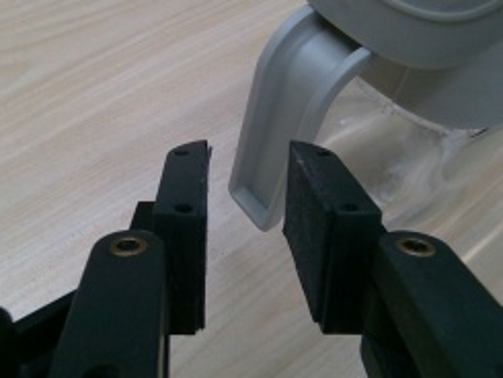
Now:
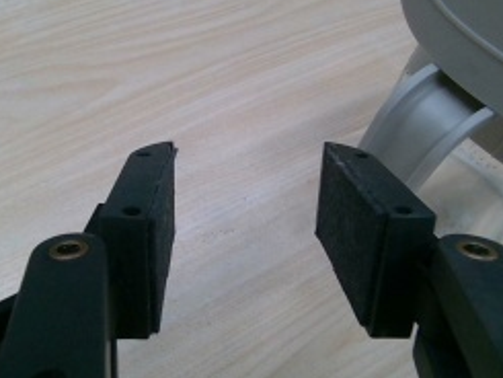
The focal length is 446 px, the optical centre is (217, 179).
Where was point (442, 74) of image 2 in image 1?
[318, 16]
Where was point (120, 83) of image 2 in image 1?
[33, 65]
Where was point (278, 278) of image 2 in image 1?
hidden
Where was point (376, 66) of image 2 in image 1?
hidden
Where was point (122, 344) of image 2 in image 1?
hidden
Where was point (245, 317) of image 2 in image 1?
hidden
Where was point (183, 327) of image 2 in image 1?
hidden
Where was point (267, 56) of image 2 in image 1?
[193, 22]
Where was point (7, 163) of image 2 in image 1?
out of view
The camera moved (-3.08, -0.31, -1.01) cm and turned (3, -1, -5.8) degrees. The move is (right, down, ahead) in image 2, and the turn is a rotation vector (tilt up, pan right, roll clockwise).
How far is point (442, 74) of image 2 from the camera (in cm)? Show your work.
Same point in image 1: (318, 16)
Lens distortion: small
With the camera's turn undone = (318, 16) rotated by (-3, 1, 5.8) degrees = (339, 53)
Disparity in x = 339 − 442 = -103 px
Pixels from centre = 339 − 217 = 122 px
Depth = (focal length × move right − pixels from centre × move ahead) / disparity = (446 × (-3.08) − 122 × (-1.01)) / (-103) = (-1373.68 − (-123.22)) / (-103) = -1250.46 / (-103) = 12.1 cm
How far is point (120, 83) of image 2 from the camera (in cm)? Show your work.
Same point in image 1: (33, 65)
Lens distortion: small
With the camera's turn undone = (33, 65) rotated by (-3, 1, 5.8) degrees = (55, 73)
Disparity in x = 55 − 120 = -65 px
Pixels from centre = 55 − 217 = -162 px
Depth = (focal length × move right − pixels from centre × move ahead) / disparity = (446 × (-3.08) − (-162) × (-1.01)) / (-65) = (-1373.68 − 163.62) / (-65) = -1537.3 / (-65) = 23.7 cm
